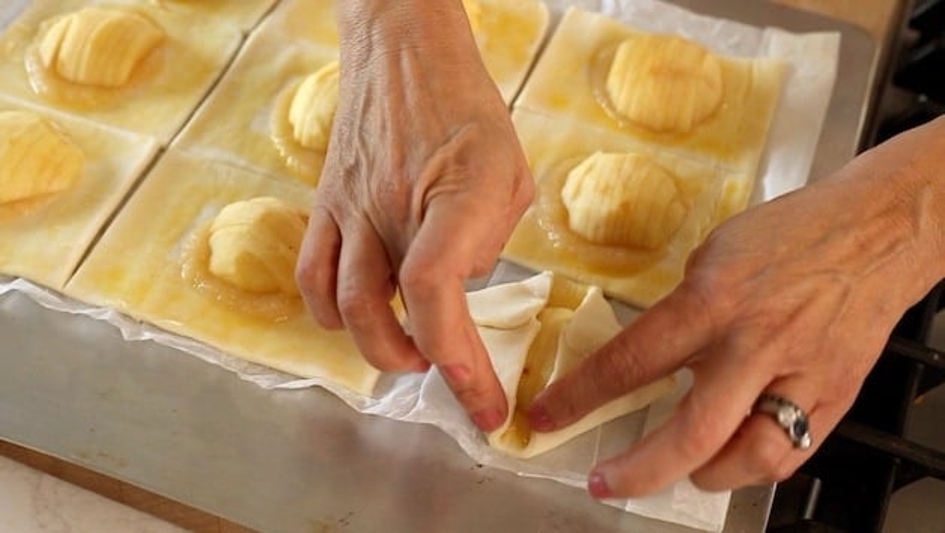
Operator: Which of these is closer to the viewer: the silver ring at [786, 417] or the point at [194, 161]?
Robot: silver ring at [786, 417]
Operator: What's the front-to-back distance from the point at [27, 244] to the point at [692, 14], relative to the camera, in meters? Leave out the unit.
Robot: 0.134
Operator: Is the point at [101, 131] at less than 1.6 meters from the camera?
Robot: Yes.
